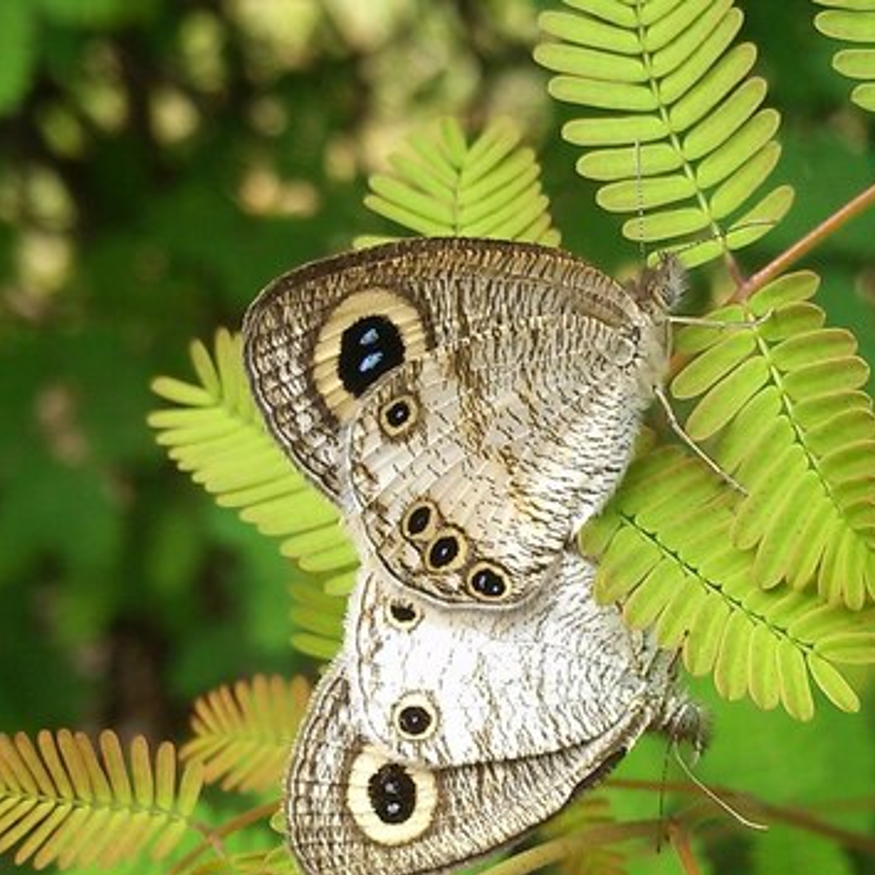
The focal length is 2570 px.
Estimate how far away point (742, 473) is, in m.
0.127
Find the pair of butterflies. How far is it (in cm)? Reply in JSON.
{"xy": [463, 540], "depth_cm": 13.1}
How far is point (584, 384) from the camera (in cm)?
13.2
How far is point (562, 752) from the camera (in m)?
0.128
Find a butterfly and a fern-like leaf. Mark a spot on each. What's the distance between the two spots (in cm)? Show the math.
Butterfly: pixel (460, 401), depth ≈ 13.3 cm
Fern-like leaf: pixel (794, 443), depth ≈ 12.6 cm
Difference across the image ≈ 1.7 cm
Depth difference = 13.3 − 12.6 = 0.7 cm
Straight-line distance = √(difference across the image² + depth difference²) = √(1.7² + 0.7²) = 1.8 cm
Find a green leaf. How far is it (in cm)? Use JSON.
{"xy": [248, 463], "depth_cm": 14.5}
